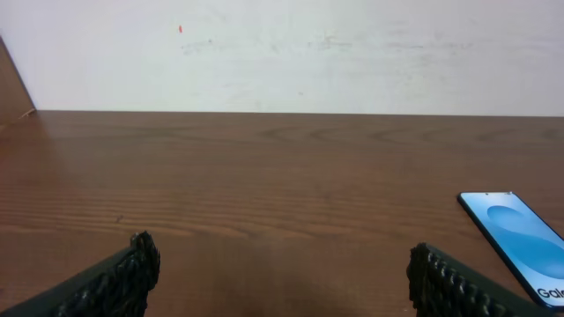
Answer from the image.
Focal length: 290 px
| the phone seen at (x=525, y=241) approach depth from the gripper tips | 16 centimetres |
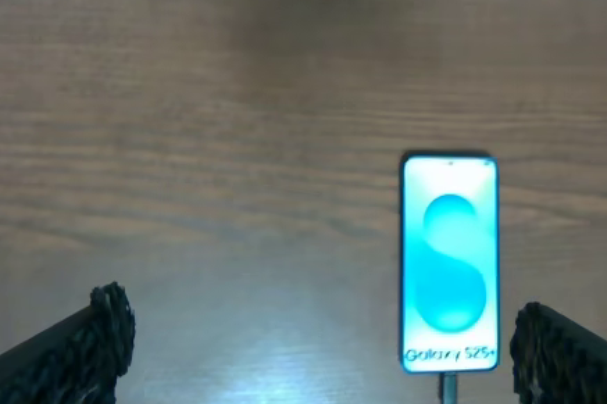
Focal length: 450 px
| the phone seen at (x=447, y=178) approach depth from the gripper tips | 23 centimetres |
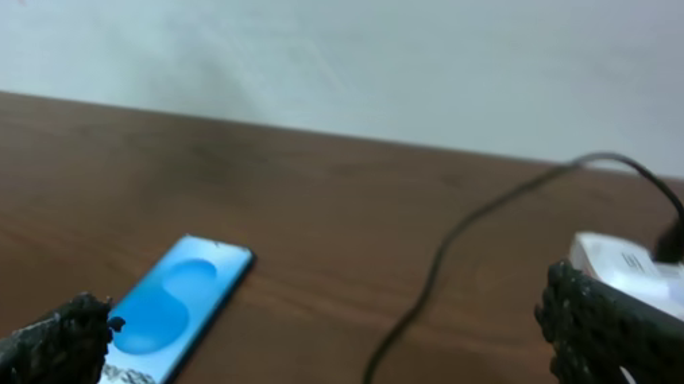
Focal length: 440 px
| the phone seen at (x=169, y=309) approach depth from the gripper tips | 18 centimetres |
